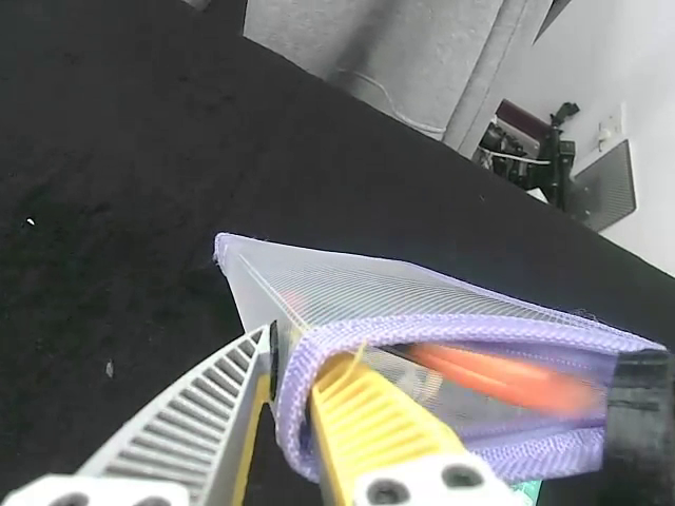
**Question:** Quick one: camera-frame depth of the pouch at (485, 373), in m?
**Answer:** 0.133 meters

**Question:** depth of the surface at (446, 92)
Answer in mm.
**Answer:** 524 millimeters

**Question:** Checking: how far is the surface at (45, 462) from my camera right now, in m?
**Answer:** 0.240 meters

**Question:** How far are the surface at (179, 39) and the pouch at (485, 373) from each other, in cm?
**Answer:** 38.5 centimeters

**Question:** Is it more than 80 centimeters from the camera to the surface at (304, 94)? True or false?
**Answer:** False

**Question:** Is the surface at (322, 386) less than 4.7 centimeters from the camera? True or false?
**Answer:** False

